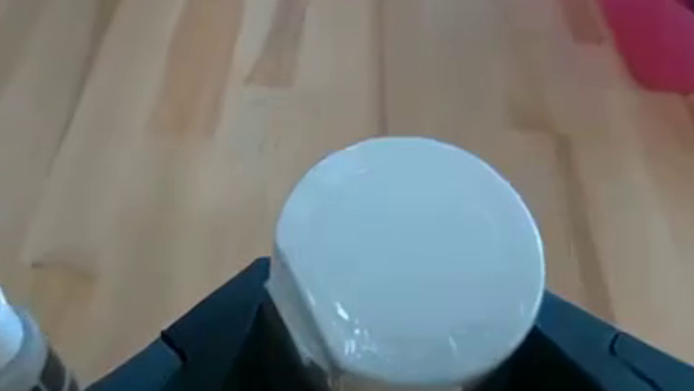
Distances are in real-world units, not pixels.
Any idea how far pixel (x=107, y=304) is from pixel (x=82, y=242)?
Estimated: 4.0 centimeters.
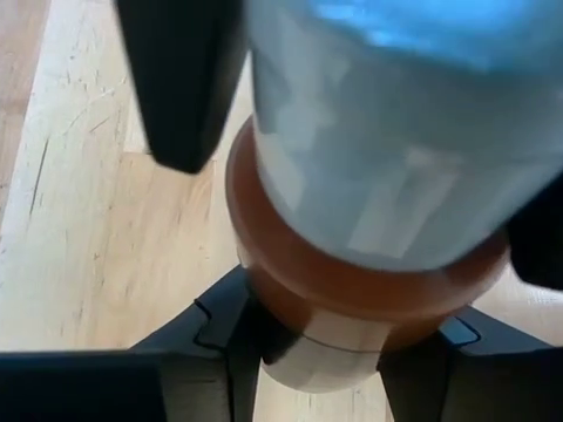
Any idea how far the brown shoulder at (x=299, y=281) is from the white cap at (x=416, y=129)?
Estimated: 2.9 centimeters.
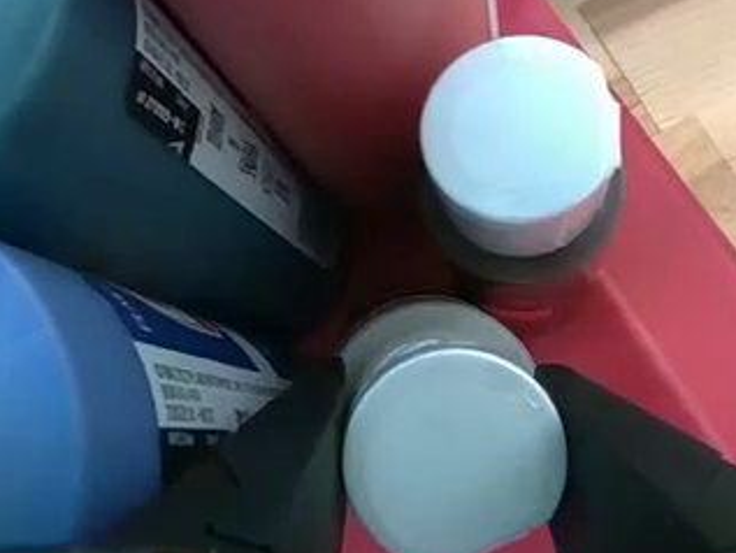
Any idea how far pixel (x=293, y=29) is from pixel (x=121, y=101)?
Estimated: 2.2 centimeters.
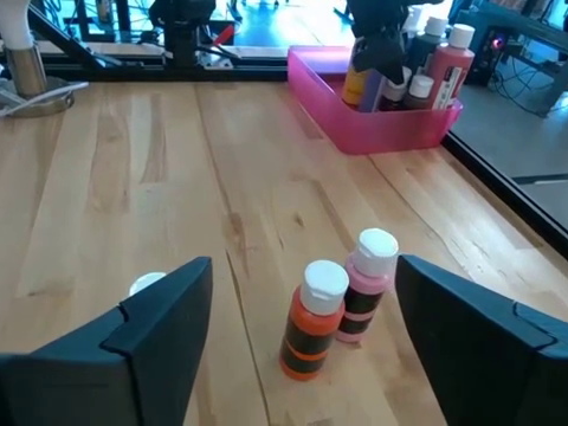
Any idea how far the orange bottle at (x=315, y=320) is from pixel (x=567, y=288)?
Estimated: 30.6 centimeters.
